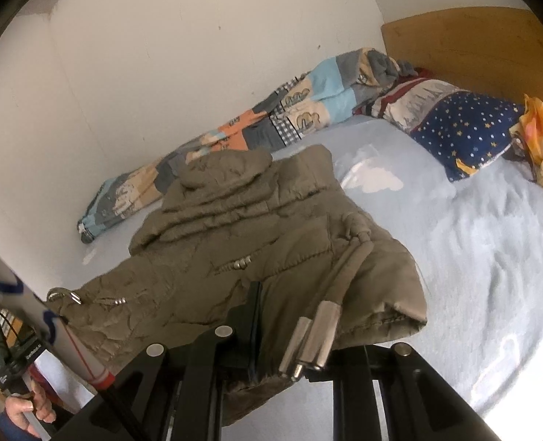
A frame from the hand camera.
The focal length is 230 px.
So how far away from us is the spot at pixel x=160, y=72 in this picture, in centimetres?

That's 95.7 cm.

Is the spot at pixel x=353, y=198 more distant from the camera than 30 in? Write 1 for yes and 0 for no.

0

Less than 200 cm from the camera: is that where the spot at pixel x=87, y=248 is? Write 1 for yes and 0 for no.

1

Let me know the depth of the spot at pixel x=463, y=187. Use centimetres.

That's 29.2 cm.

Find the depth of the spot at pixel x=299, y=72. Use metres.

1.009 m from the camera.

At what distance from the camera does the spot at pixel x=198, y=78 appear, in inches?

Looks like 39.7 in.

